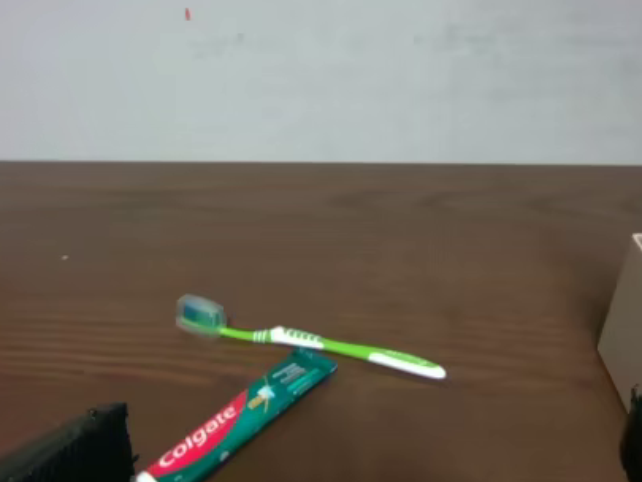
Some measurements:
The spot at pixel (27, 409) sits 32.5 cm from the camera.
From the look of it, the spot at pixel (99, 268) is 45.5 cm from the camera.
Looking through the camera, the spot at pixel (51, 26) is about 58.0 cm away.
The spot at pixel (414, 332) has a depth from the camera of 36.2 cm.
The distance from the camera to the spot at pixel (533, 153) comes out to 58.7 cm.
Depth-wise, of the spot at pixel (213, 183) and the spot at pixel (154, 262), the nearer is the spot at pixel (154, 262).
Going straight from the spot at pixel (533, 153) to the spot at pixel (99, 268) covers 47.5 cm.
